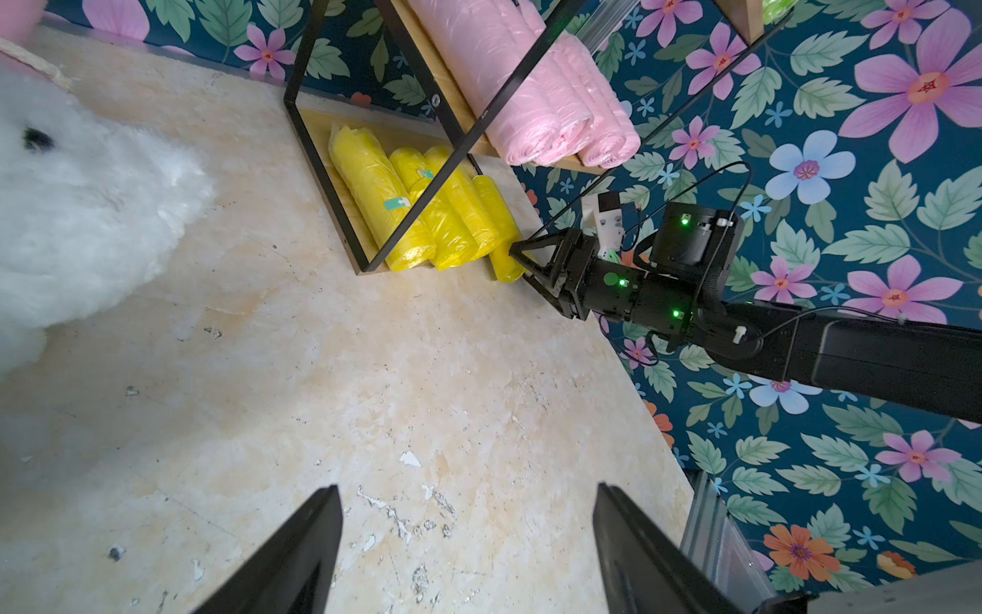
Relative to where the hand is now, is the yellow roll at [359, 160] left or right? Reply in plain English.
In the photo, the yellow roll at [359, 160] is found to the left of the gripper.
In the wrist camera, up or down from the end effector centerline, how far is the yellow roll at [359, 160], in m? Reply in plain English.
On the wrist cam picture, the yellow roll at [359, 160] is away from where the fingers aim, vertically, by 0.057 meters up.
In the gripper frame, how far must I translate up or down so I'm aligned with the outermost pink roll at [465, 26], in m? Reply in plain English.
In the end effector frame, the vertical misalignment between the approach axis and the outermost pink roll at [465, 26] is 0.143 meters up.
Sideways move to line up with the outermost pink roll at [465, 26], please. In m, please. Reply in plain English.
Taken left-right from the claw, the outermost pink roll at [465, 26] is located 0.006 meters to the left.
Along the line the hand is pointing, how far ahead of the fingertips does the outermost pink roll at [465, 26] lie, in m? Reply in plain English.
The fingertips would draw level with the outermost pink roll at [465, 26] after a forward move of 0.227 meters.
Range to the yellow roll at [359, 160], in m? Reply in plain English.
The camera is separated from the yellow roll at [359, 160] by 0.345 meters.
